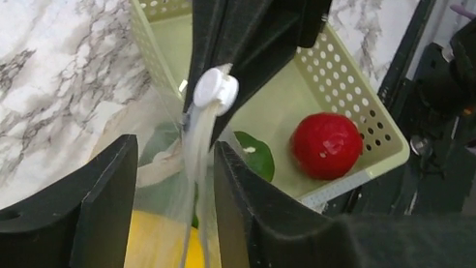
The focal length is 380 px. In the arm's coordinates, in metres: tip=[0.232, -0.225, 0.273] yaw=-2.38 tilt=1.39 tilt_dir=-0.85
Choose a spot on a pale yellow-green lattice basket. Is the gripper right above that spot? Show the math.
Pale yellow-green lattice basket: pixel (322, 79)
Spot straight below the gripper: (133, 249)
Offset right in the image ≈ 0.217 m
Offset up in the image ≈ 0.198 m
Image right, in the arm's axes = (cos(yaw), sin(yaw)) = (cos(-2.38), sin(-2.38)) = (-0.724, -0.690)
Image up, in the arm's axes = (-sin(yaw), cos(yaw)) = (0.690, -0.724)
Move = offset right × image right + offset up × image up = 0.217 × (-0.724, -0.690) + 0.198 × (0.690, -0.724) = (-0.020, -0.293) m
Target = tip + move = (0.232, -0.225) + (-0.020, -0.293) = (0.212, -0.518) m
Length of the move = √((-0.020)² + (-0.293)²) = 0.294 m
Lined up (within 0.02 m)? 0.294 ≥ 0.02, so no
